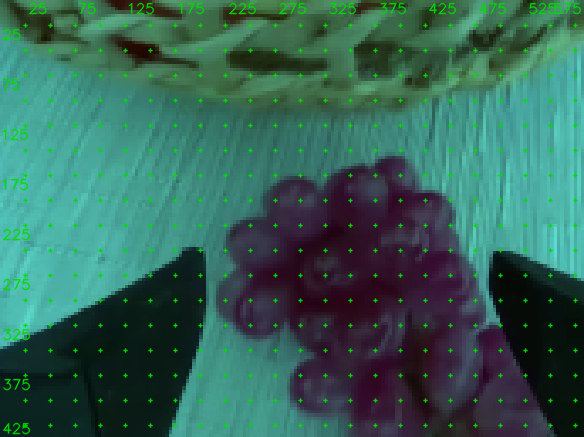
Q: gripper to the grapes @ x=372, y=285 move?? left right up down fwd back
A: The end effector reaches the grapes @ x=372, y=285 with its fingertips after moving 0.2 in to the right, 0.5 in down and 0.4 in forward.
